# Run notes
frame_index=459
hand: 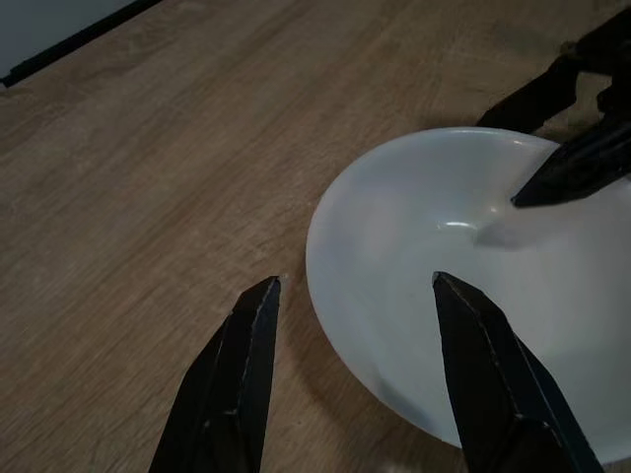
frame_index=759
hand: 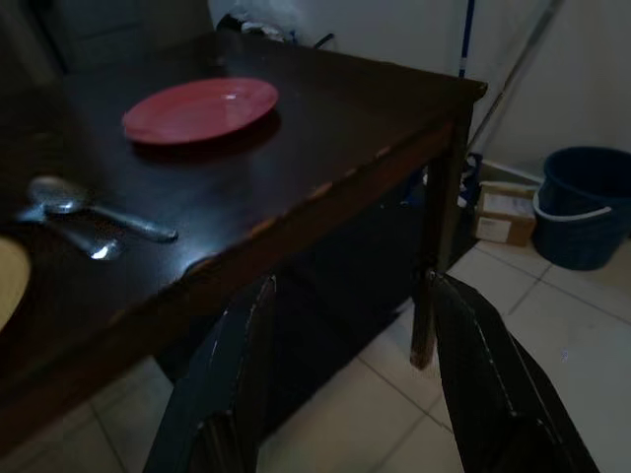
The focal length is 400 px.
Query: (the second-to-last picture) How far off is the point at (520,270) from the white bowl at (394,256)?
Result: 6.1 centimeters.
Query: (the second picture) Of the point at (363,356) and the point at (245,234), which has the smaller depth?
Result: The point at (245,234).
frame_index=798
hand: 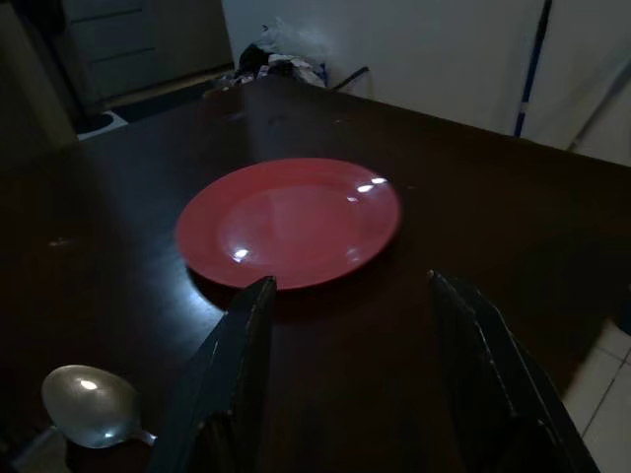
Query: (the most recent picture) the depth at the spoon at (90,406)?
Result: 22.2 centimeters.
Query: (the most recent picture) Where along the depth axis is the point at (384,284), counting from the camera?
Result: 30.3 centimeters.
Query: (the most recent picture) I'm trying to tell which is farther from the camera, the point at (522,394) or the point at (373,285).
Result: The point at (373,285).
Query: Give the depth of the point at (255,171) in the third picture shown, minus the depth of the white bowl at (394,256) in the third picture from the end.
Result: 23.2 centimeters.
